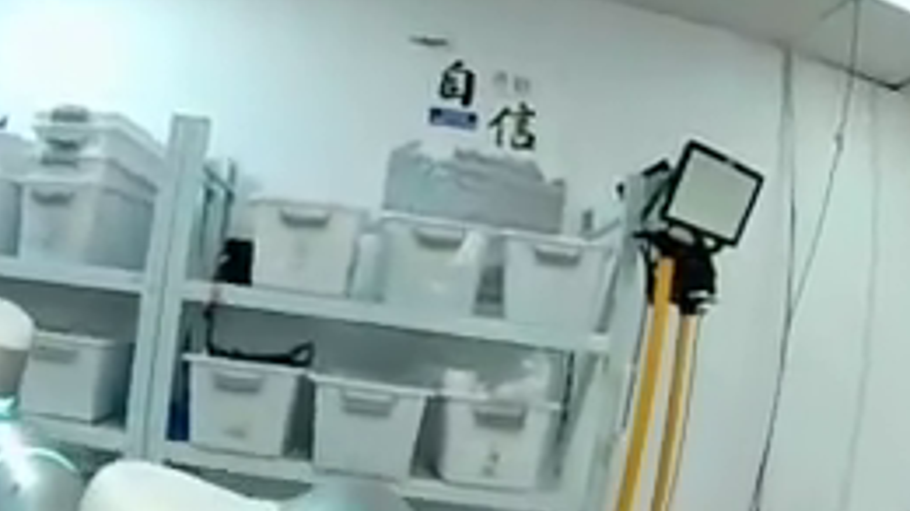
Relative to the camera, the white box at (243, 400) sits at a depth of 1.80 m.
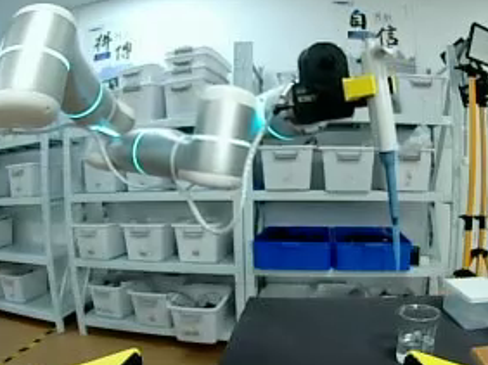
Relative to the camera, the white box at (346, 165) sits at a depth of 1.81 m.
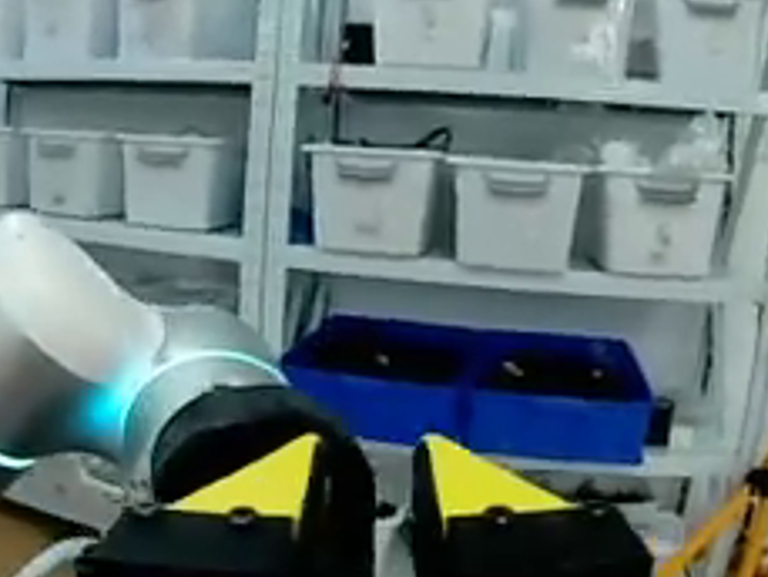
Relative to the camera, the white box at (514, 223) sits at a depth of 1.44 m.
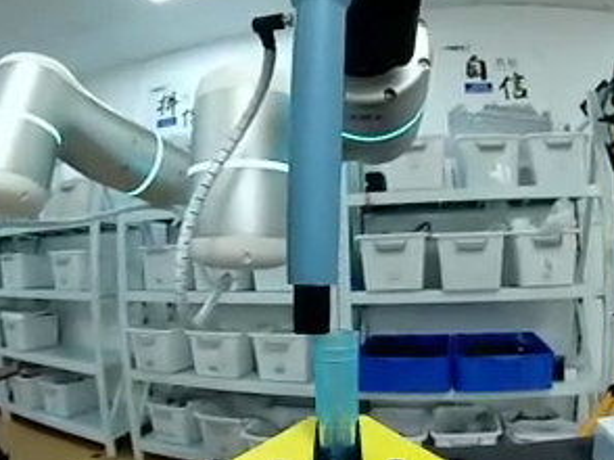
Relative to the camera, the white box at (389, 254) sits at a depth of 1.78 m.
